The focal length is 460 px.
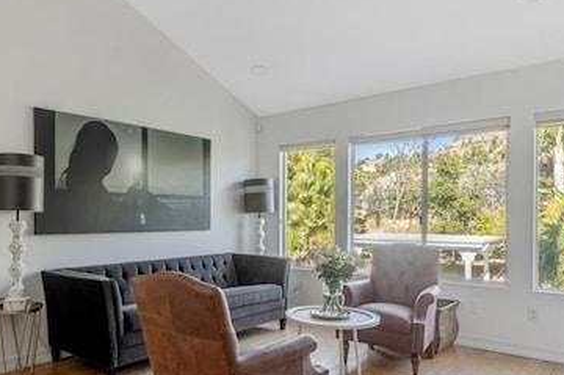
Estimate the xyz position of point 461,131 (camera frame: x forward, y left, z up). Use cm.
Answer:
(491, -173, 54)

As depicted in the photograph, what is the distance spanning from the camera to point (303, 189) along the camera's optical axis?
19.6 feet

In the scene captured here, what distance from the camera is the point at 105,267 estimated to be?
4002 millimetres

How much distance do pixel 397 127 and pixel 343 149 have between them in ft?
2.14

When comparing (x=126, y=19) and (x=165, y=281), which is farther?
(x=126, y=19)

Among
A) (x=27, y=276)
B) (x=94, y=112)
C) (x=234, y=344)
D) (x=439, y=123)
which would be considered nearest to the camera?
(x=234, y=344)

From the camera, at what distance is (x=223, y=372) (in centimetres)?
199

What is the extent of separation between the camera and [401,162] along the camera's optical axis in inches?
208

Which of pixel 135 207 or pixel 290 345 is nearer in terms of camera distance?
pixel 290 345

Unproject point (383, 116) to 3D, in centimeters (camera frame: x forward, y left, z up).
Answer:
(534, -107, 76)

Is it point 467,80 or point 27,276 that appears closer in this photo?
point 27,276

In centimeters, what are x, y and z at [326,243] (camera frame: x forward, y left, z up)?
(566, -50, -70)

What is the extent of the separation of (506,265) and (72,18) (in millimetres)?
4607

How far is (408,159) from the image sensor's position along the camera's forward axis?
17.2 feet

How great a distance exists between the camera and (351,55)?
472cm

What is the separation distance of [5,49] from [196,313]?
9.59 ft

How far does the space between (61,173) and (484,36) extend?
12.5 feet

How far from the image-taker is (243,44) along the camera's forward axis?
4.81 meters

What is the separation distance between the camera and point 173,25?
15.5 feet

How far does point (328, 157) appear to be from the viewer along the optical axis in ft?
19.0

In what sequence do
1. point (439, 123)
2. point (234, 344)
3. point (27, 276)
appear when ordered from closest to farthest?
point (234, 344) < point (27, 276) < point (439, 123)

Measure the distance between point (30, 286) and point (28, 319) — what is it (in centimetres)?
27

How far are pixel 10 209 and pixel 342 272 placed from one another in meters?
2.47
